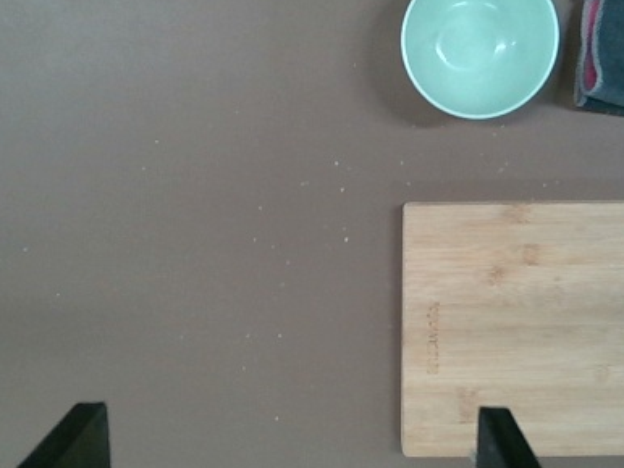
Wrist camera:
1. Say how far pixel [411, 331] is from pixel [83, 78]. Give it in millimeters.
362 mm
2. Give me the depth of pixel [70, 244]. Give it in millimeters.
575 mm
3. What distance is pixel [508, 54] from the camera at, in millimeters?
491 mm
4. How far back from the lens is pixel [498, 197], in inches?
21.2 in
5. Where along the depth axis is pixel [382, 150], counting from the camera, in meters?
0.537 m
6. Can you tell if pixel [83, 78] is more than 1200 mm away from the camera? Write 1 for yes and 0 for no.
0
